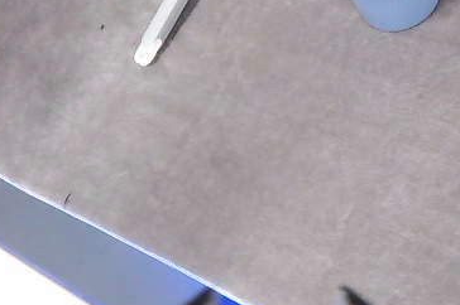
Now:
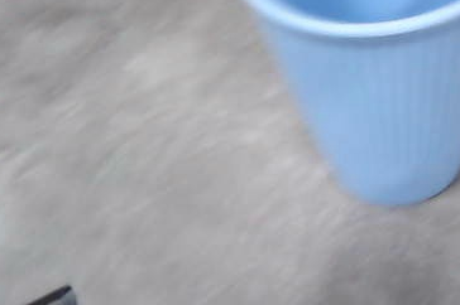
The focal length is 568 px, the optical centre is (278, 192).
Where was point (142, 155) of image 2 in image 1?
[248, 14]
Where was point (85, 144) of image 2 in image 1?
[212, 11]
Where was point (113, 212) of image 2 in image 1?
[235, 49]
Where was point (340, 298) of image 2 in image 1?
[366, 82]
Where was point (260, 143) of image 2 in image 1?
[319, 0]
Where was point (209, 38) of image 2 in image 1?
out of view
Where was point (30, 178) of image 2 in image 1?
[183, 34]
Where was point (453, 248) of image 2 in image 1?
[428, 50]
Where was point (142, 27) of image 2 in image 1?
out of view
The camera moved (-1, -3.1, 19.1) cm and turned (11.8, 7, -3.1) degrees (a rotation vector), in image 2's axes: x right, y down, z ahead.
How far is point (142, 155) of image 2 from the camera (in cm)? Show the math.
Match in image 1: (248, 14)
Lens distortion: small
Corrected for the turn = (248, 14) rotated by (-11.8, -7, 3.1) degrees = (186, 132)
Shift in x = 186 - 142 = 44 px
Pixels from centre = 186 - 278 = -92 px
Depth = (focal length · move right - pixels from centre · move ahead) / shift = (568 · (-1) - (-92) · 19.1) / 44 = (-568 - (-1757.2)) / 44 = 1189.2 / 44 = 27.0 cm
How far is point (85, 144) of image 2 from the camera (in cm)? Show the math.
Match in image 1: (212, 11)
Lens distortion: small
Corrected for the turn = (212, 11) rotated by (-11.8, -7, 3.1) degrees = (151, 126)
Shift in x = 151 - 85 = 66 px
Pixels from centre = 151 - 278 = -127 px
Depth = (focal length · move right - pixels from centre · move ahead) / shift = (568 · (-1) - (-127) · 19.1) / 66 = (-568 - (-2425.7)) / 66 = 1857.7 / 66 = 28.1 cm
